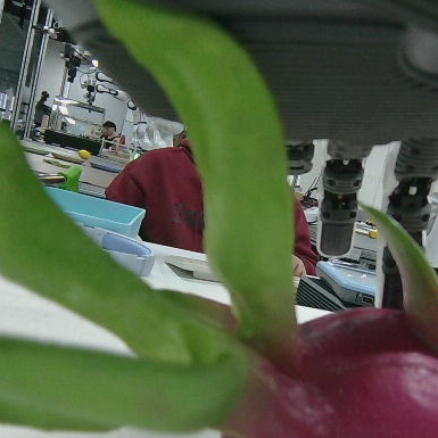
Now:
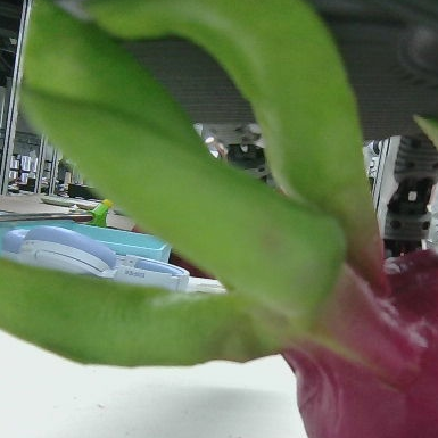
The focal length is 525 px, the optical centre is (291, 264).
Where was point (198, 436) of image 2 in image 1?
out of view
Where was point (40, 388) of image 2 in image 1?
out of view
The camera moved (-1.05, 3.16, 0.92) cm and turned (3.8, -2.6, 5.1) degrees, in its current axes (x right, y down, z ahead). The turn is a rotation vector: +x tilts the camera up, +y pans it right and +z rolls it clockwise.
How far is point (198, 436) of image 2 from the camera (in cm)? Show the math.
In image 1: out of view, so can't triangulate
Estimated depth ≈ 22.9 cm
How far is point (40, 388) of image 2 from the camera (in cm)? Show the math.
In image 1: out of view, so can't triangulate
Estimated depth ≈ 25.0 cm
